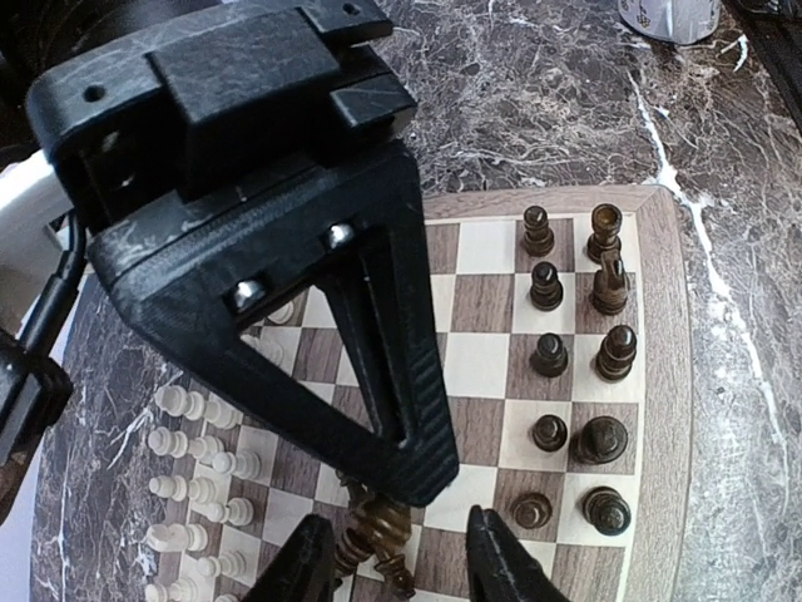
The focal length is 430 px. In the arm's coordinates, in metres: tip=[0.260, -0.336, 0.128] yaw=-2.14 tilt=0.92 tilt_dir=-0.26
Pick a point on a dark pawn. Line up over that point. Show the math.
Dark pawn: at (546, 287)
Spot straight below the gripper: (407, 529)
Offset right in the image ≈ 0.041 m
Offset up in the image ≈ 0.088 m
Image right, in the arm's axes = (cos(yaw), sin(yaw)) = (cos(-2.14), sin(-2.14)) = (-0.539, -0.842)
Image up, in the arm's axes = (-sin(yaw), cos(yaw)) = (0.842, -0.539)
Move = offset right × image right + offset up × image up = 0.041 × (-0.539, -0.842) + 0.088 × (0.842, -0.539) = (0.052, -0.082) m
Target = tip + move = (0.260, -0.336) + (0.052, -0.082) = (0.312, -0.418) m
Length of the move = √(0.052² + (-0.082)²) = 0.097 m
Lined up before moving (within 0.02 m)? 0.097 ≥ 0.02, so no
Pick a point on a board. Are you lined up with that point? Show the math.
Board: at (489, 322)
Spot straight below the gripper: (407, 529)
Offset right in the image ≈ 0.011 m
Offset up in the image ≈ 0.085 m
Image right, in the arm's axes = (cos(yaw), sin(yaw)) = (cos(-2.14), sin(-2.14)) = (-0.539, -0.842)
Image up, in the arm's axes = (-sin(yaw), cos(yaw)) = (0.842, -0.539)
Move = offset right × image right + offset up × image up = 0.011 × (-0.539, -0.842) + 0.085 × (0.842, -0.539) = (0.066, -0.055) m
Target = tip + move = (0.260, -0.336) + (0.066, -0.055) = (0.326, -0.391) m
Length of the move = √(0.066² + (-0.055)²) = 0.086 m
Lined up (within 0.02 m)? 0.086 ≥ 0.02, so no
